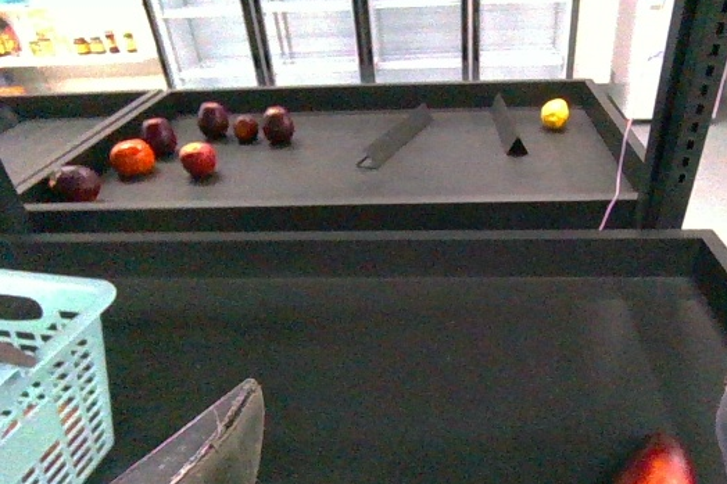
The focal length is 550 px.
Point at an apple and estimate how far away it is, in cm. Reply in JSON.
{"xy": [199, 156], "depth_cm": 117.1}
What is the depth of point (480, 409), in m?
0.629
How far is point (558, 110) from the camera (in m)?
1.350
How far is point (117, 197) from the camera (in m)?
1.103
